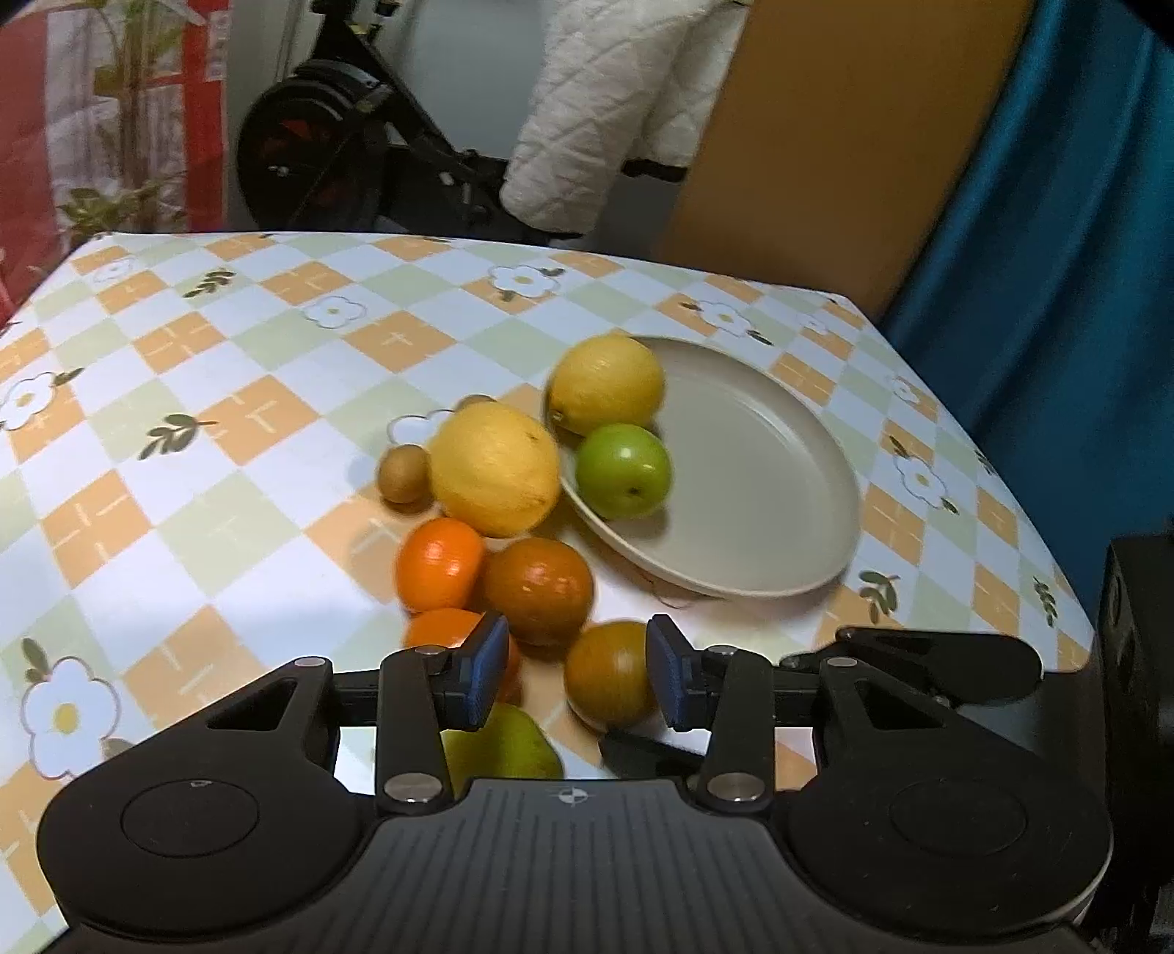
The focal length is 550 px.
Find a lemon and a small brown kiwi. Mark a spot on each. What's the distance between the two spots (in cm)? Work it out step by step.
Lemon: at (495, 461), depth ≈ 21.4 cm
Small brown kiwi: at (401, 478), depth ≈ 23.8 cm
Gap across the image ≈ 4.7 cm
Depth gap = 23.8 - 21.4 = 2.4 cm
Total distance = sqrt(gap across the image^2 + depth gap^2) = sqrt(4.7^2 + 2.4^2) = 5.3 cm
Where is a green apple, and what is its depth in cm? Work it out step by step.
Location: (621, 465)
Edge pixels: (576, 471), (671, 471)
Size in the image = 671 - 576 = 95 px
Real size ≈ 4.4 cm
Distance from the camera = focal length * real size / size in the image = 550 * 4.4 / 95 = 25.5 cm
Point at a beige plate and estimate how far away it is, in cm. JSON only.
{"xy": [760, 514], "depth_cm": 29.9}
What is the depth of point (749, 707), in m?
0.08
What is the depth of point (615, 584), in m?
0.25
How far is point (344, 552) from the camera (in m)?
0.23
